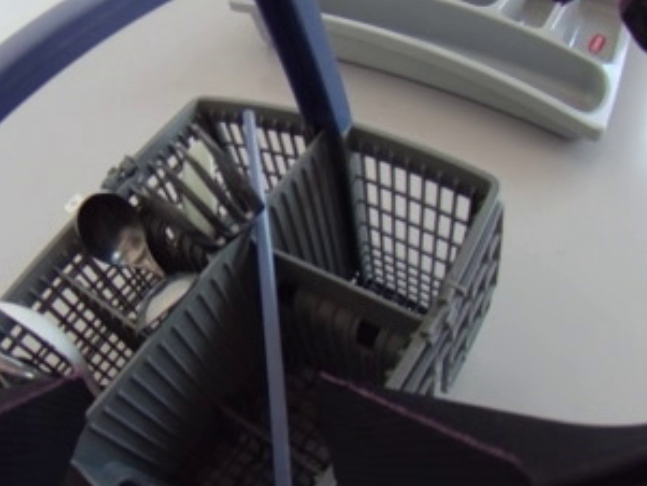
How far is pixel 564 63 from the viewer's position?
355 mm

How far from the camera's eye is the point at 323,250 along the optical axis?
22.5 centimetres

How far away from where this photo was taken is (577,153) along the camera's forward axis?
0.327 meters

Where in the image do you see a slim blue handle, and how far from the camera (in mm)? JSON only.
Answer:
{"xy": [267, 338], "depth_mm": 166}

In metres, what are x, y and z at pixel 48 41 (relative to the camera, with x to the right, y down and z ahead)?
(-0.052, -0.041, 0.079)

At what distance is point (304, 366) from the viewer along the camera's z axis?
0.222 m

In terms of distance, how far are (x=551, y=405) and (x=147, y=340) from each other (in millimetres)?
204

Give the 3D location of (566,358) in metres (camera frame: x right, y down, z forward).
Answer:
(0.138, 0.060, 0.242)

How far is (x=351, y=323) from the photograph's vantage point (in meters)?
0.170

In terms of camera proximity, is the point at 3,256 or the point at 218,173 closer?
the point at 218,173

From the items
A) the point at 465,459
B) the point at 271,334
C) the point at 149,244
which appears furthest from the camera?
the point at 149,244

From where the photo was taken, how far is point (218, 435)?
0.198 meters

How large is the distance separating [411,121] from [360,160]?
0.184 m

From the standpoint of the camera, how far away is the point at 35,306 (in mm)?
176

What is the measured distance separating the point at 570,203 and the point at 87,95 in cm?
49.6

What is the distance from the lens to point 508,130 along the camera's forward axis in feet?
1.149

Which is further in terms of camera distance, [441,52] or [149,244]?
[441,52]

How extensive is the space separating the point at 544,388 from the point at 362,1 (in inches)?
15.00
